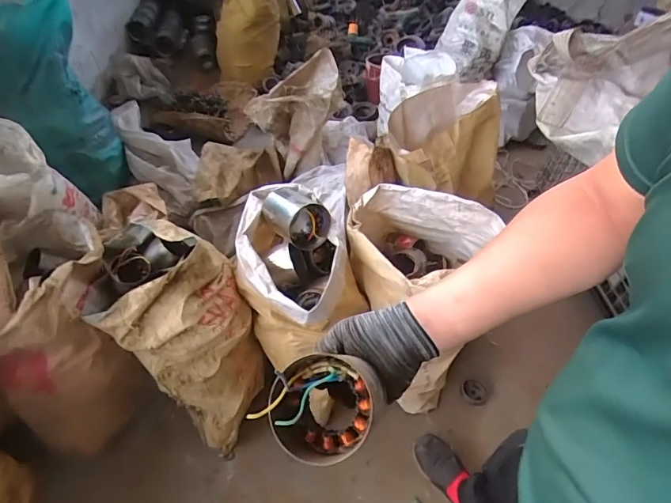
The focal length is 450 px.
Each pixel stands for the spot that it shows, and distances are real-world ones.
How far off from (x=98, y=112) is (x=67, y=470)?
131.6cm

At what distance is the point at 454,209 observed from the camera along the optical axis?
116.2cm

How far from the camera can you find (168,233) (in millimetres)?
1130

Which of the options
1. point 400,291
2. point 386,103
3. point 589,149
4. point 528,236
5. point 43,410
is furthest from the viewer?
point 386,103

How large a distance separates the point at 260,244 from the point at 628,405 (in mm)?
1100

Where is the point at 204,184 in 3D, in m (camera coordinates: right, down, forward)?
(-0.517, -0.264, 1.787)

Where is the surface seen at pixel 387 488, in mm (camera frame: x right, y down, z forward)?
(146, 670, 1280)

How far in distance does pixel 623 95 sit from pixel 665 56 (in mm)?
172

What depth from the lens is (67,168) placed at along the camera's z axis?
5.747 feet

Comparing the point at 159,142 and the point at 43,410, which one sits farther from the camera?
the point at 159,142

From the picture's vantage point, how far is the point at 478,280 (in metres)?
0.478

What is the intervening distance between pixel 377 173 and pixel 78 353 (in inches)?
37.67

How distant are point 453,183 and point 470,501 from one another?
2.919ft

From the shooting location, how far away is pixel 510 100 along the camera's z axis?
7.634ft

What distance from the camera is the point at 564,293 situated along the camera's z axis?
0.465 meters

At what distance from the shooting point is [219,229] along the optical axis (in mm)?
1723

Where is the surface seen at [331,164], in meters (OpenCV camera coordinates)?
(-0.020, -0.398, 2.063)

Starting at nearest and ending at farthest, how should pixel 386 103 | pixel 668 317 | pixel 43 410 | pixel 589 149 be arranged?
pixel 668 317, pixel 43 410, pixel 589 149, pixel 386 103

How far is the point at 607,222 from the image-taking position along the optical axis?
0.433m

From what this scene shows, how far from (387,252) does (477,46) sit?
1562mm

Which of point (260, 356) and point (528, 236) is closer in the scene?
point (528, 236)

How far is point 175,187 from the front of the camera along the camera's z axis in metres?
1.995
